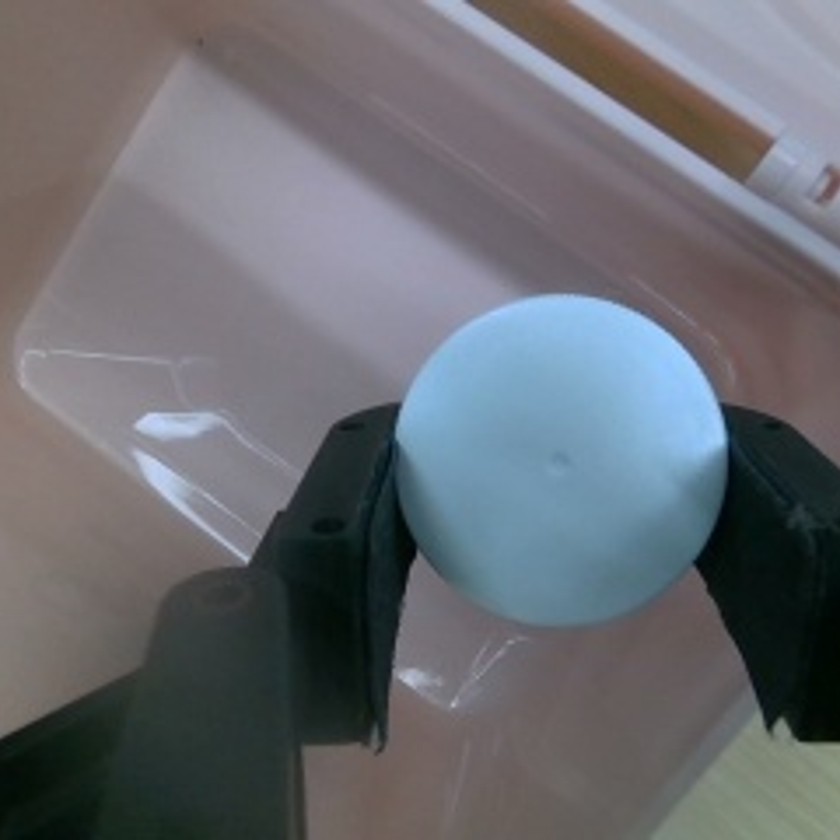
The width of the white ball is 3.9 cm.
